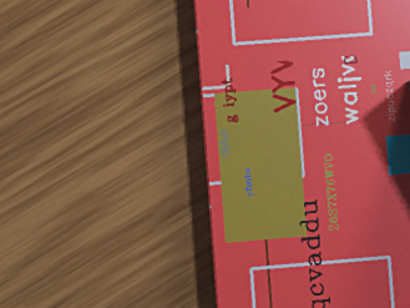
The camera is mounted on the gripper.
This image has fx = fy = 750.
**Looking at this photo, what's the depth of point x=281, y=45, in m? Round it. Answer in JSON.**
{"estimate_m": 0.28}

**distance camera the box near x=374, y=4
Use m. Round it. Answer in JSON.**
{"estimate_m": 0.27}

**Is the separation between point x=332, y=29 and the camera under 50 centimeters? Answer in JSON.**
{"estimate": true}

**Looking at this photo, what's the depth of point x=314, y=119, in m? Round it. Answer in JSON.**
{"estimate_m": 0.28}

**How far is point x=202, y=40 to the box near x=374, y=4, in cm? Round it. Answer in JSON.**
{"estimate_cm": 7}

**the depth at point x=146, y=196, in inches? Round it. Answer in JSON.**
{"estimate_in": 12}

